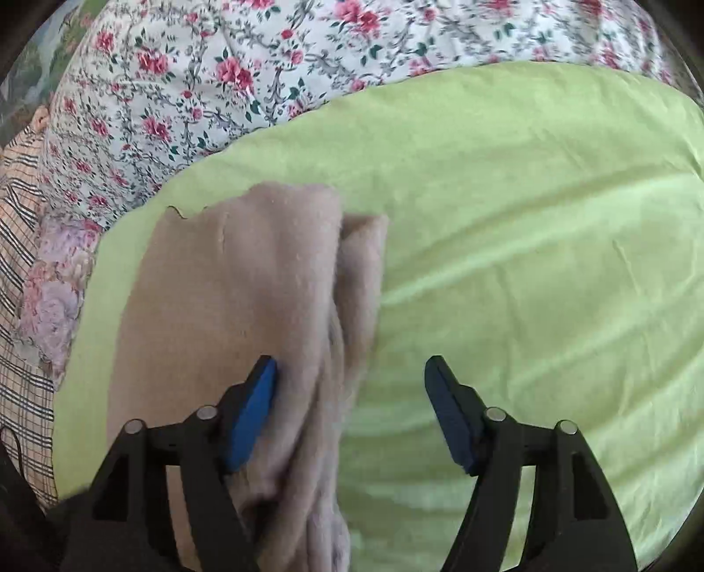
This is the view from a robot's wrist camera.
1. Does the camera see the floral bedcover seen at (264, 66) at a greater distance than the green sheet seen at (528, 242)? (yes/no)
Yes.
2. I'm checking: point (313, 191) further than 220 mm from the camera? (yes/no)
No.
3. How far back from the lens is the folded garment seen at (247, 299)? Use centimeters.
13.7 cm.
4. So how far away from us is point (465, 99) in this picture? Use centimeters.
17.1 cm.
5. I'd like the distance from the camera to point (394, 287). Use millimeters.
157 mm.
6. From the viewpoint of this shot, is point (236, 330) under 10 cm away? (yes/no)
No.
